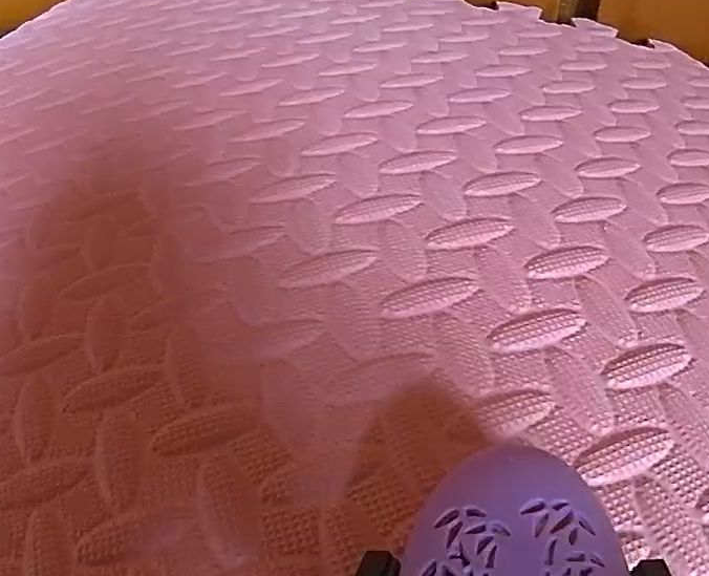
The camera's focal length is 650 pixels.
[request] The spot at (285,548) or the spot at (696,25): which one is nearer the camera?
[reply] the spot at (285,548)
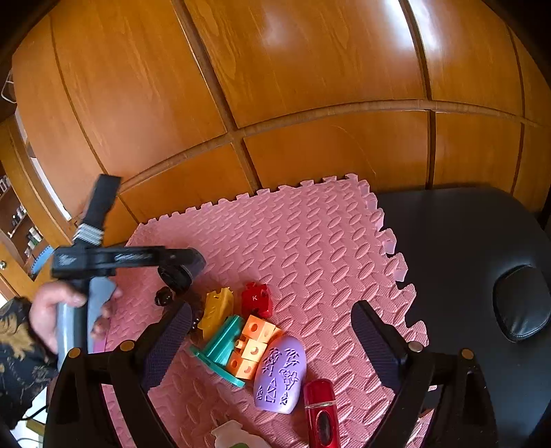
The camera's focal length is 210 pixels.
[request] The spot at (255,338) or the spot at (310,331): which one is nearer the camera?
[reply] the spot at (255,338)
